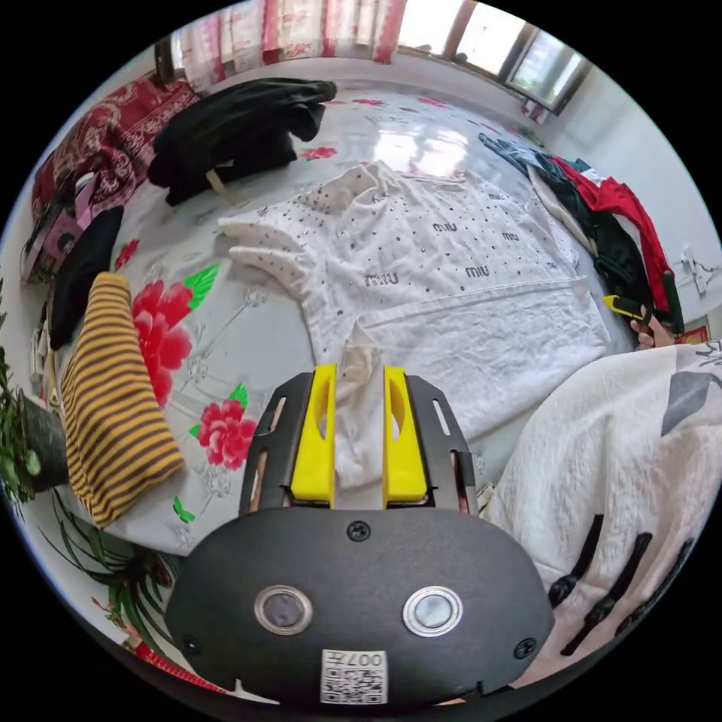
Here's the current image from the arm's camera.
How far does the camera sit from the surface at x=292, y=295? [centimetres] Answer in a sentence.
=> That's 33.7 centimeters.
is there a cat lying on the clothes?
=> no, there's no cat in view.
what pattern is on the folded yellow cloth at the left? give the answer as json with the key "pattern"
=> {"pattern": "stripes"}
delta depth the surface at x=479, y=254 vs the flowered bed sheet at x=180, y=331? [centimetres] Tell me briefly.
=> Approximately 9.7 centimeters.
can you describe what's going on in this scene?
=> a black gripper with yellow jaws is reaching over a white shirt that's spread out and partly folded on a flower-printed surface. other clothes are piled or folded around it, and someone in a white top is at the right. there are windows with curtains at the back and some green plants at the left.
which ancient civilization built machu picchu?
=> the inca built machu picchu.
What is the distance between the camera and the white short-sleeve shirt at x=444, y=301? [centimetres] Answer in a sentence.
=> That's 36.2 centimeters.
